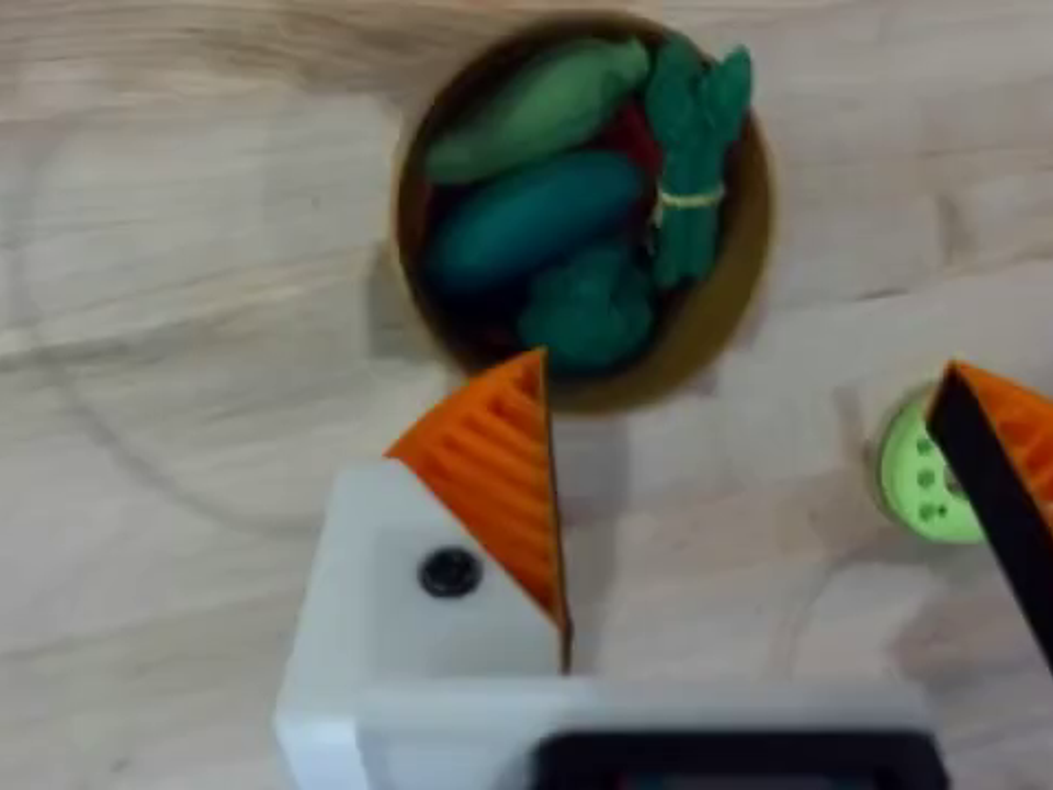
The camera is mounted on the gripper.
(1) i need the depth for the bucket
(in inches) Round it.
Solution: 12
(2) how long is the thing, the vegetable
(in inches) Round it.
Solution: 3
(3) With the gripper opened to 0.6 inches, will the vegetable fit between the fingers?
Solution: No
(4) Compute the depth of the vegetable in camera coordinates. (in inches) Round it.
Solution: 12
